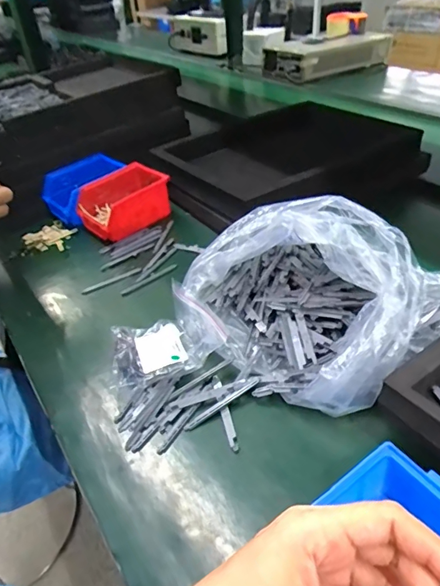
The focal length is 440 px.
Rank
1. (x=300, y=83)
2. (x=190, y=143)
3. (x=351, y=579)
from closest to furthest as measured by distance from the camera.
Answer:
(x=351, y=579) → (x=190, y=143) → (x=300, y=83)

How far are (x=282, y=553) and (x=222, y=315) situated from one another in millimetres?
338

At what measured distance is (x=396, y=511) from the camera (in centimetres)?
20.0

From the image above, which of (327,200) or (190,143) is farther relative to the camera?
(190,143)

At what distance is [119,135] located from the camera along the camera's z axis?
855mm

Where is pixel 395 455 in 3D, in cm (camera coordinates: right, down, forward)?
(13.6, 12.5, 34.1)

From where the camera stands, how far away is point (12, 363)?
0.773 m

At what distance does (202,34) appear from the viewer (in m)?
1.734

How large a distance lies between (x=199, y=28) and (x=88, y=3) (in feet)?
3.167

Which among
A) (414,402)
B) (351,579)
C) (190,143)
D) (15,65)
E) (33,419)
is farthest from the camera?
(15,65)

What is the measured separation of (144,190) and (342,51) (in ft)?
3.573

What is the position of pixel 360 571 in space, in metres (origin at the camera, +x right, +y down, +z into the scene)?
(0.070, 0.138, 0.218)

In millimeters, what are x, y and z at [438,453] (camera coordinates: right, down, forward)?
(193, 141, 390)

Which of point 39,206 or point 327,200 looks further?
point 39,206

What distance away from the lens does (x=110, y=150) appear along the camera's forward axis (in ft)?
2.852

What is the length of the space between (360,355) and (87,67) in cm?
97.1

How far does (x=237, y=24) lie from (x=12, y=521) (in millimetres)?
1657

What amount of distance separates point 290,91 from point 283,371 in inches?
47.67

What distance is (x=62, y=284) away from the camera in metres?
0.685

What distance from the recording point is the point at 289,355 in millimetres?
481

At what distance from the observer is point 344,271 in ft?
1.490

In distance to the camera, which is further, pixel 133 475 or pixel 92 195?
pixel 92 195

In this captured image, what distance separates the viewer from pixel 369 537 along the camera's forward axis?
7.90 inches
